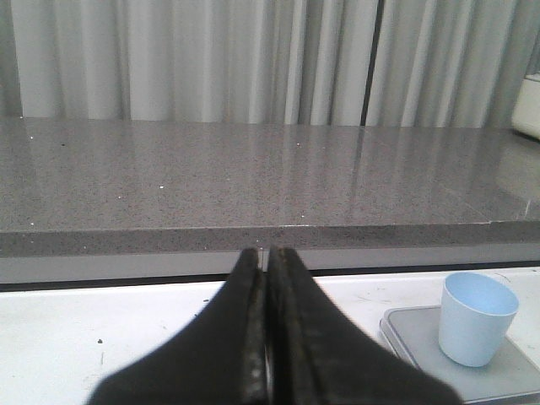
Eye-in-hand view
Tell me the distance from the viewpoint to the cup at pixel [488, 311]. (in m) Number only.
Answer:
0.462
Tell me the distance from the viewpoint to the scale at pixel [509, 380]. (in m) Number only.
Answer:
0.453
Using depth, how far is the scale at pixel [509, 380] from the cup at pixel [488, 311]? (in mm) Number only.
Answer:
75
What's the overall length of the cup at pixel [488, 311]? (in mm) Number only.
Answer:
101
